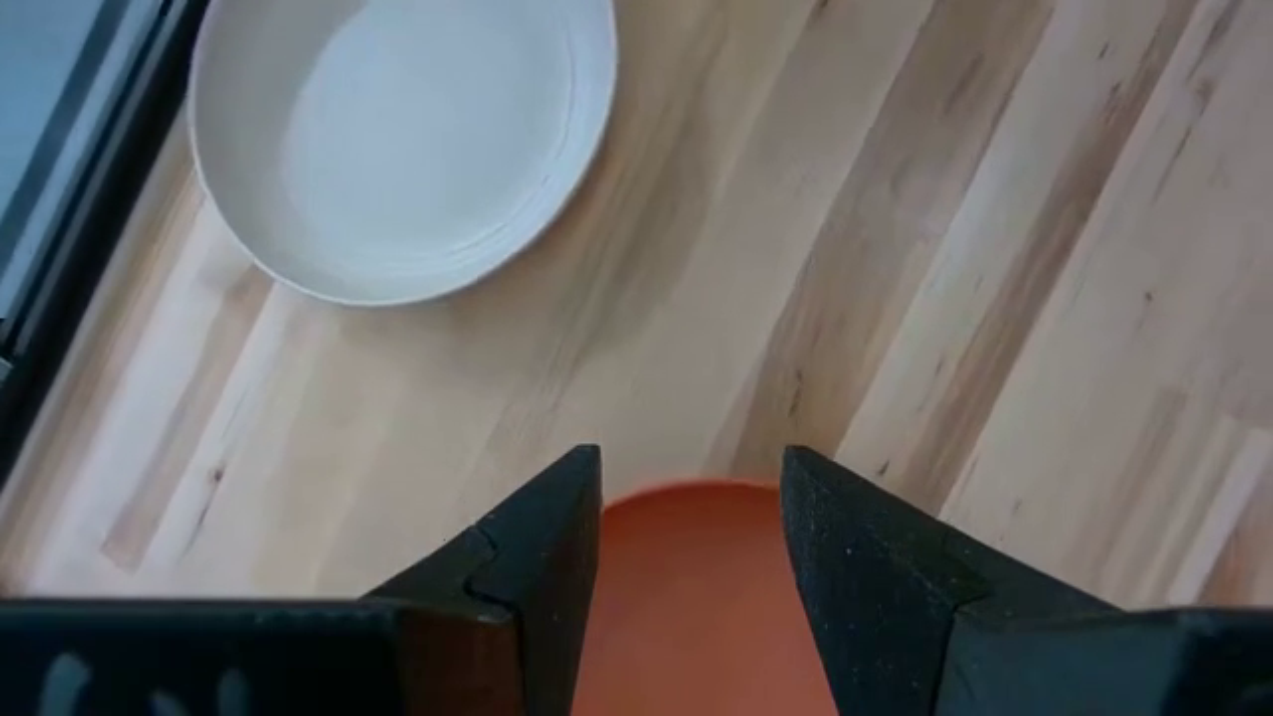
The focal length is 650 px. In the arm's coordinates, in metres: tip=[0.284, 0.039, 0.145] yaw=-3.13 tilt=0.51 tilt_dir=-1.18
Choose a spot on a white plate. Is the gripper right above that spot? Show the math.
White plate: pixel (400, 116)
Spot straight below the gripper: (746, 455)
Offset right in the image ≈ -0.156 m
Offset up in the image ≈ 0.158 m
Image right, in the arm's axes = (cos(yaw), sin(yaw)) = (cos(-3.13), sin(-3.13)) = (-1.000, -0.012)
Image up, in the arm's axes = (-sin(yaw), cos(yaw)) = (0.012, -1.000)
Move = offset right × image right + offset up × image up = -0.156 × (-1.000, -0.012) + 0.158 × (0.012, -1.000) = (0.158, -0.156) m
Goal = tip + move = (0.284, 0.039) + (0.158, -0.156) = (0.442, -0.117) m
Distance to move = √(0.158² + (-0.156)²) = 0.222 m
Lined up (within 0.02 m)? 0.222 ≥ 0.02, so no
